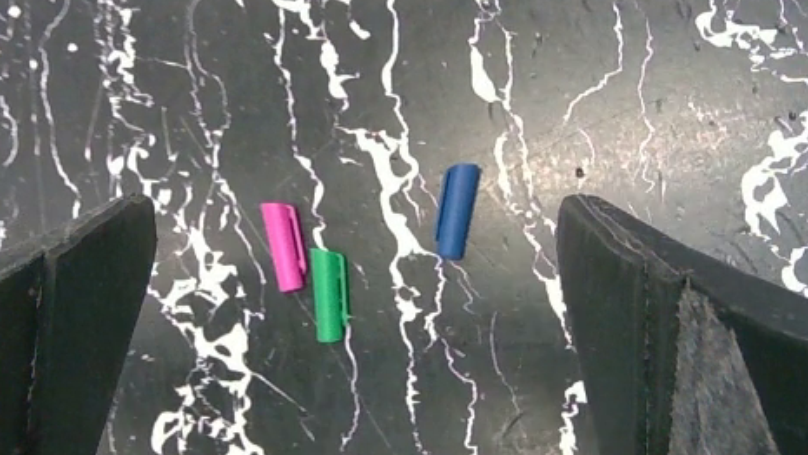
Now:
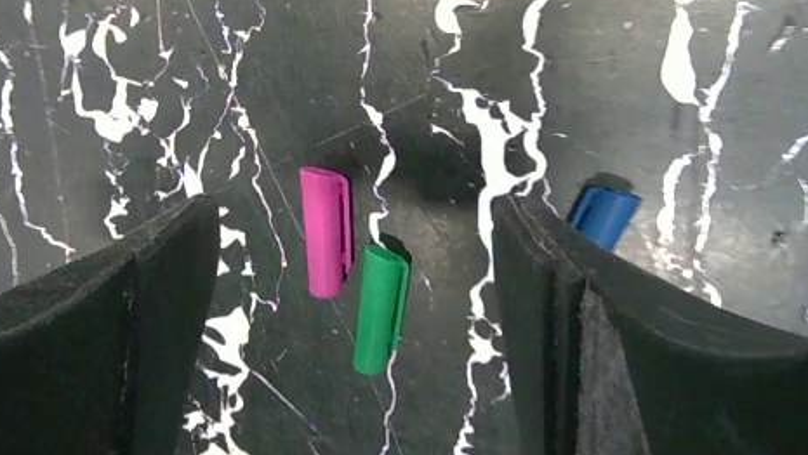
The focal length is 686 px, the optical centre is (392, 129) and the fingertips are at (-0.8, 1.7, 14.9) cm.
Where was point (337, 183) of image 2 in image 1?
[286, 209]
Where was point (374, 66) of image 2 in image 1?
[299, 131]
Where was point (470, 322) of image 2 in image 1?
[394, 291]
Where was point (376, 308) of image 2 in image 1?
[325, 290]
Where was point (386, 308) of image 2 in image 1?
[332, 290]
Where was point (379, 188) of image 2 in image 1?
[316, 209]
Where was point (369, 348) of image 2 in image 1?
[325, 323]
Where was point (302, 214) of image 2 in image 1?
[268, 239]
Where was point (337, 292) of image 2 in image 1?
[298, 288]
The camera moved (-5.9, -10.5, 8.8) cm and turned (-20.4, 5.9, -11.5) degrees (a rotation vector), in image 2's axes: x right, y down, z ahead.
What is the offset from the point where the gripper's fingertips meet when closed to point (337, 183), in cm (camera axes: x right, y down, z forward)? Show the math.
Match in image 1: (286, 209)
Lens distortion: small
With the camera's turn undone = (286, 209) rotated by (20.4, -5.9, 11.5) degrees = (219, -70)
Shift in y = -70 - 183 = -253 px
Pixels from centre = -70 - 129 = -199 px
Depth = (focal length * move down - pixels from centre * move ahead) / shift = (686 * (-10.5) - (-199) * 8.8) / (-253) = (-7203 - (-1751.2)) / (-253) = -5451.8 / (-253) = 21.5 cm
Right of the camera = (x - centre x) * depth / focal length = (337 - 392) * 21.5 / 686 = -1.7 cm
Down from the camera = (y - centre y) * depth / focal length = (183 - 129) * 21.5 / 686 = 1.7 cm
Offset = (right, down, depth) - fingertips = (-1.7, 1.7, 21.5) - (-0.8, 1.7, 14.9) = (-0.9, 0.0, 6.6) cm
Between the fingers? no
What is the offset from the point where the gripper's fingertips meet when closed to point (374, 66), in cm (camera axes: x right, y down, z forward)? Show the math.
Match in image 1: (299, 131)
Lens distortion: small
With the camera's turn undone = (299, 131) rotated by (20.4, -5.9, 11.5) degrees = (244, -154)
Shift in y = -154 - 66 = -220 px
Pixels from centre = -154 - 129 = -283 px
Depth = (focal length * move down - pixels from centre * move ahead) / shift = (686 * (-10.5) - (-283) * 8.8) / (-220) = (-7203 - (-2490.4)) / (-220) = -4712.6 / (-220) = 21.4 cm
Right of the camera = (x - centre x) * depth / focal length = (374 - 392) * 21.4 / 686 = -0.6 cm
Down from the camera = (y - centre y) * depth / focal length = (66 - 129) * 21.4 / 686 = -2.0 cm
Offset = (right, down, depth) - fingertips = (-0.6, -2.0, 21.4) - (-0.8, 1.7, 14.9) = (0.2, -3.7, 6.5) cm
Between the fingers? no
